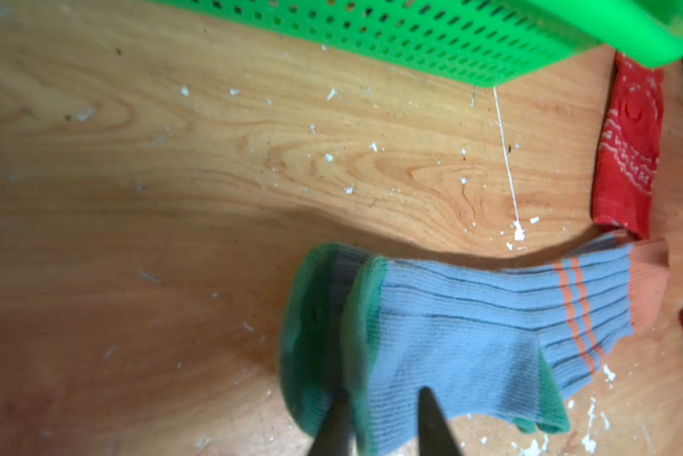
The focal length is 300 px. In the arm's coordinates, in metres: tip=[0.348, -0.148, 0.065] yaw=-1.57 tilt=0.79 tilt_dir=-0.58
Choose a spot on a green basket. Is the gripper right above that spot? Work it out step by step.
Green basket: pixel (409, 22)
Where the gripper would land: (330, 368)
Gap right in the picture ≈ 0.014 m
Gap up in the picture ≈ 0.134 m
Picture right, in the arm's axes = (cos(yaw), sin(yaw)) = (cos(-1.57), sin(-1.57)) = (0.001, -1.000)
Picture up, in the arm's axes = (-sin(yaw), cos(yaw)) = (1.000, 0.001)
Move = gap right · picture right + gap up · picture up = 0.014 · (0.001, -1.000) + 0.134 · (1.000, 0.001) = (0.134, -0.014) m
Target = tip + move = (0.348, -0.148) + (0.134, -0.014) = (0.482, -0.162) m
Distance to move = √(0.134² + (-0.014)²) = 0.135 m
Lined up (within 0.02 m)? 0.135 ≥ 0.02, so no
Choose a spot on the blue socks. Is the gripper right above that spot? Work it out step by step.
Blue socks: pixel (478, 327)
Where the gripper would land: (330, 368)
Gap right in the picture ≈ 0.077 m
Gap up in the picture ≈ 0.014 m
Picture right, in the arm's axes = (cos(yaw), sin(yaw)) = (cos(-1.57), sin(-1.57)) = (0.001, -1.000)
Picture up, in the arm's axes = (-sin(yaw), cos(yaw)) = (1.000, 0.001)
Move = gap right · picture right + gap up · picture up = 0.077 · (0.001, -1.000) + 0.014 · (1.000, 0.001) = (0.014, -0.077) m
Target = tip + move = (0.348, -0.148) + (0.014, -0.077) = (0.362, -0.225) m
Distance to move = √(0.014² + (-0.077)²) = 0.078 m
Lined up (within 0.02 m)? 0.078 ≥ 0.02, so no
